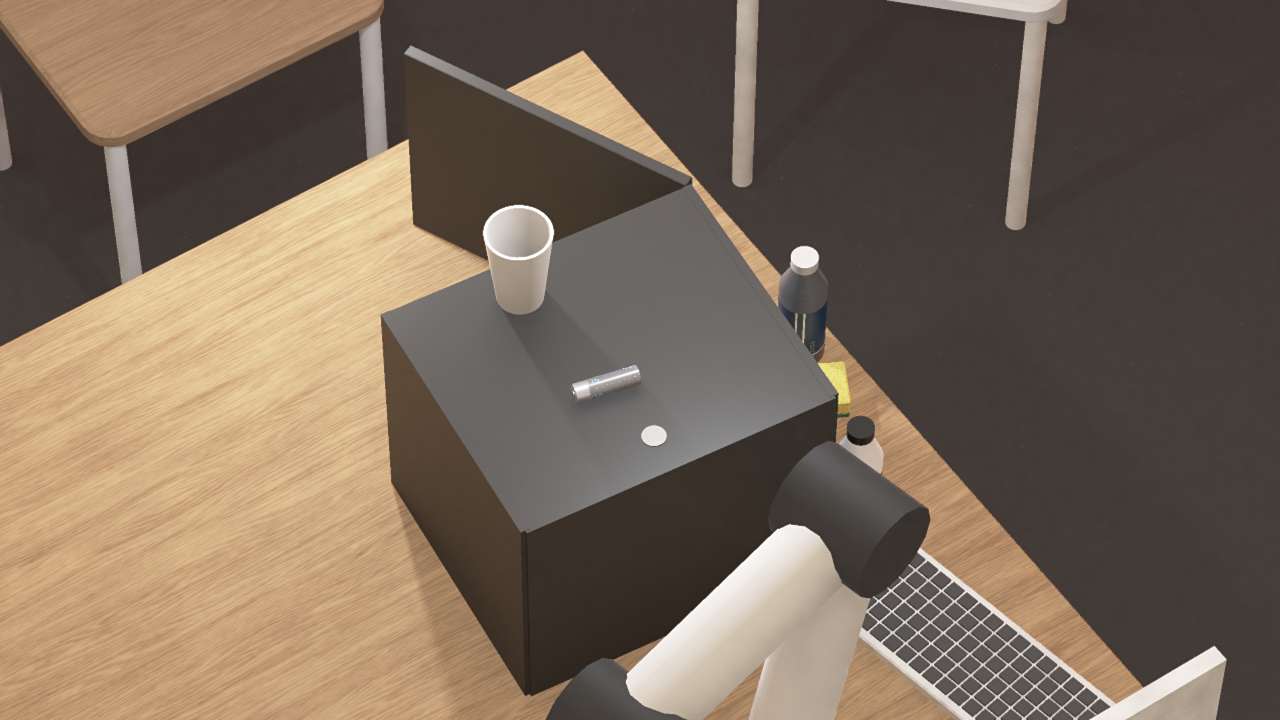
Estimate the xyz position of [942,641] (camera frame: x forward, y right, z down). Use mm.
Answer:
(5109, 320, 298)

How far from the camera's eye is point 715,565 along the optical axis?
5076mm

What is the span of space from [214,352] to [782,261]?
1.381m

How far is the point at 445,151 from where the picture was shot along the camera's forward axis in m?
5.322

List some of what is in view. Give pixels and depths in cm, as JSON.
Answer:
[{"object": "keyboard", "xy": [970, 652], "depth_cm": 510.4}, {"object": "coin", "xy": [653, 436], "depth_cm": 491.7}]

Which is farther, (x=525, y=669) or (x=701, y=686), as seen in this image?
(x=525, y=669)

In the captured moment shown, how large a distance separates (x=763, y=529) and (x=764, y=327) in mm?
222

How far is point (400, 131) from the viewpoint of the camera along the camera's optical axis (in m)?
6.698

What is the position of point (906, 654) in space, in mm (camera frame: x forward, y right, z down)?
(5099, 281, 311)

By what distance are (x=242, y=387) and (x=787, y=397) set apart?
2.299 feet

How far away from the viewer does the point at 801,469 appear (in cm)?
455.7

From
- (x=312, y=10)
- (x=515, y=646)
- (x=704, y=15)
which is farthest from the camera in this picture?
(x=704, y=15)

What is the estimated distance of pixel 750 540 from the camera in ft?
16.647

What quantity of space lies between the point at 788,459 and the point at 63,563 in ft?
2.640

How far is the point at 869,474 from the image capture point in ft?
14.967

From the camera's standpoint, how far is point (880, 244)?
21.589 ft

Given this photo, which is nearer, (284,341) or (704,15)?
(284,341)

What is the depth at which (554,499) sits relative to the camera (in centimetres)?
487.2
